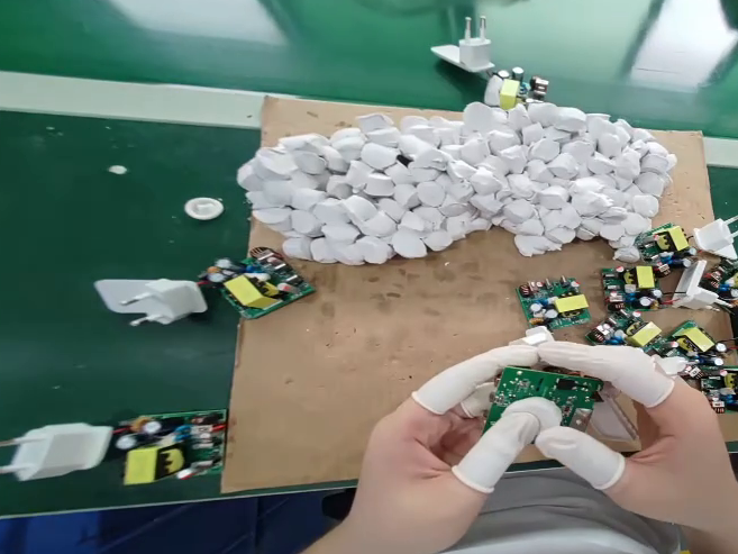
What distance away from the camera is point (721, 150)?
0.25 metres

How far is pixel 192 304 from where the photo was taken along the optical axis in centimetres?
31.7

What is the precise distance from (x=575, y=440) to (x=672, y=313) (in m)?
0.19

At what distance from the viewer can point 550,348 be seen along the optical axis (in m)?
0.14

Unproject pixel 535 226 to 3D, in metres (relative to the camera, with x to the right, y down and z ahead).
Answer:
(0.113, -0.054, 0.250)

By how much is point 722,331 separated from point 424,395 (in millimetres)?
260

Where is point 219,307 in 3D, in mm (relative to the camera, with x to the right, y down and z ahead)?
(-93, 31, 320)

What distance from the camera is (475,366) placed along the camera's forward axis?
15.6 centimetres

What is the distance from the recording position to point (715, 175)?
9.89 inches

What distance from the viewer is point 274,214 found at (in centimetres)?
29.8

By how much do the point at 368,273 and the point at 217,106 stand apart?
0.20 metres

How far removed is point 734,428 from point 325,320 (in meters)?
0.34

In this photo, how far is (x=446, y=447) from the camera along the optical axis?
0.564 ft

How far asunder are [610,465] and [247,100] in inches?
16.36

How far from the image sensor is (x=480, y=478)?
12.7 centimetres

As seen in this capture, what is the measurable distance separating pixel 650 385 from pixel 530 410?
0.06 m

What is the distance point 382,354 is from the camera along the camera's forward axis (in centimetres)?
27.5

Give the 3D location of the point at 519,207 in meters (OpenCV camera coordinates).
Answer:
(0.099, -0.069, 0.247)
